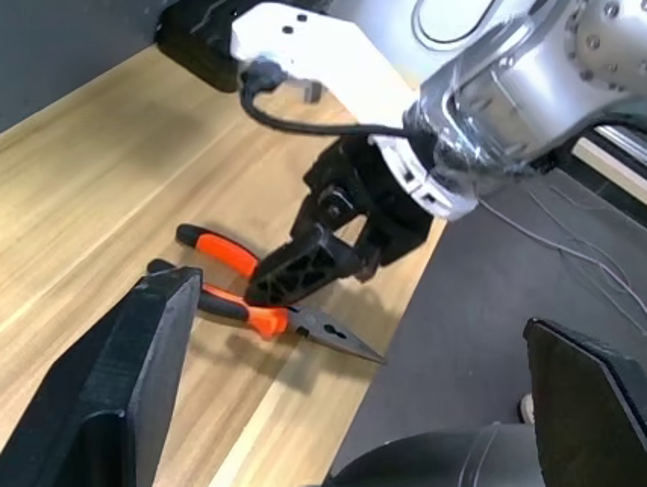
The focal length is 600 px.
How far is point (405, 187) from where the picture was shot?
272 millimetres

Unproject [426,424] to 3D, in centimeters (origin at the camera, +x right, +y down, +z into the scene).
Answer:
(18.5, 32.7, 106.3)

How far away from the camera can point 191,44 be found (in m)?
0.503

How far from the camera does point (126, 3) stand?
0.432m

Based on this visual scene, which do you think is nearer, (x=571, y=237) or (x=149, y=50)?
(x=149, y=50)

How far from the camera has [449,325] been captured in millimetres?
1239

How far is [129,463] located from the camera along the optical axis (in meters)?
0.082

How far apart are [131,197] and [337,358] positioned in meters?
0.184

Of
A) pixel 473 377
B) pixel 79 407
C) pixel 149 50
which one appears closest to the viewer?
pixel 79 407

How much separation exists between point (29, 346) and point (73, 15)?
20.6 cm

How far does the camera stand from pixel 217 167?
1.541 feet

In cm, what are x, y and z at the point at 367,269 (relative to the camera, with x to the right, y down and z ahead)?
(2.2, 1.4, 31.0)

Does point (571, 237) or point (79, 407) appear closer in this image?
point (79, 407)

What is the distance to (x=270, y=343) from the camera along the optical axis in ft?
1.225

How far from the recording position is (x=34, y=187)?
0.405 m

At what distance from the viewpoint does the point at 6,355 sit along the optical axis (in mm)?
323

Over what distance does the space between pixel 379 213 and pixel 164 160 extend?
0.231 metres

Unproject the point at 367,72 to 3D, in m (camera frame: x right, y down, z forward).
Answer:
(0.019, -0.075, 0.271)

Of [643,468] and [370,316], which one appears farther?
[370,316]

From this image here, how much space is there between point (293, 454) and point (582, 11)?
253 mm

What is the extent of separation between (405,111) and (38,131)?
0.948 feet

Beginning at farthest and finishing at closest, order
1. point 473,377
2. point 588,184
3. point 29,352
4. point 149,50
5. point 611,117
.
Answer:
point 588,184 → point 473,377 → point 149,50 → point 29,352 → point 611,117

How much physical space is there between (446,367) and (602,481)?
1.108m
